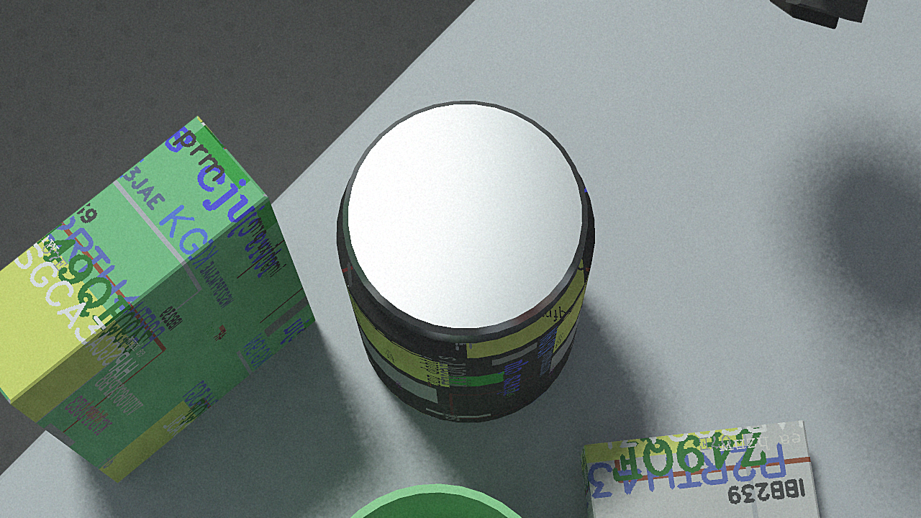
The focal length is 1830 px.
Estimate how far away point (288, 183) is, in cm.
150.5
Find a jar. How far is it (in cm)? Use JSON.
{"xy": [466, 258], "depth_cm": 58.3}
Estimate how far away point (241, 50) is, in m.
1.536
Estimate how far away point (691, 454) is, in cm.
68.4
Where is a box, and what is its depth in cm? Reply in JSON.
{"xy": [148, 303], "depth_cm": 56.7}
